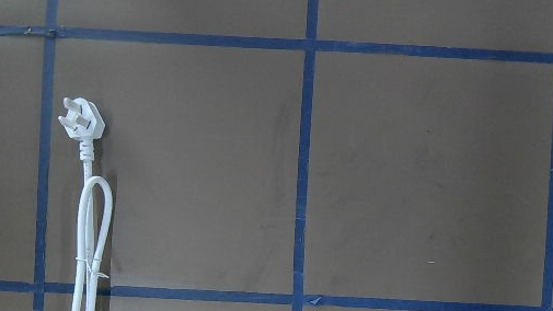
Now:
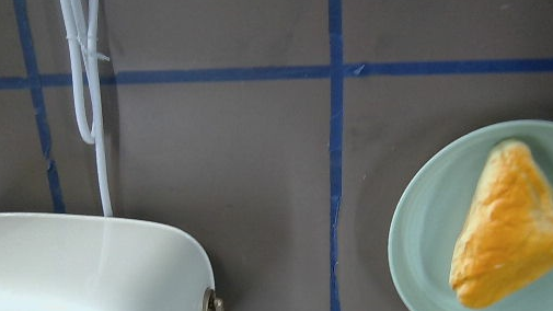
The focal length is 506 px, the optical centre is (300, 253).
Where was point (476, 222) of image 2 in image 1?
out of view
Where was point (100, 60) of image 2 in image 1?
[100, 278]
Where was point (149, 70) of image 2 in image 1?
[140, 287]
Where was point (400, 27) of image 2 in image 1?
[349, 272]
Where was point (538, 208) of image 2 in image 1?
out of view
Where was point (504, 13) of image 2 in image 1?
[430, 268]
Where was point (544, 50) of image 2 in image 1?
[464, 298]
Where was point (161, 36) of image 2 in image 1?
[155, 262]
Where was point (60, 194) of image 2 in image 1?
out of view
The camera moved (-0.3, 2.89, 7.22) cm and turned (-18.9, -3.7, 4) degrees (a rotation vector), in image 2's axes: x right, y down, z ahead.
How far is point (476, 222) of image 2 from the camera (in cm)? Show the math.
In image 1: out of view, so can't triangulate
Estimated depth ≈ 40.0 cm
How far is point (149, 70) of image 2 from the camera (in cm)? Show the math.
In image 1: (140, 287)
Lens distortion: small
Corrected for the turn = (140, 287) rotated by (18.9, 3.7, -4) degrees = (168, 128)
Disparity in y = 128 - 70 = 58 px
Pixels from centre = 128 - 253 = -125 px
Depth = (focal length * move down - pixels from centre * move ahead) / disparity = (506 * 2.89 - (-125) * 7.22) / 58 = (1462.34 - (-902.5)) / 58 = 2364.84 / 58 = 40.8 cm
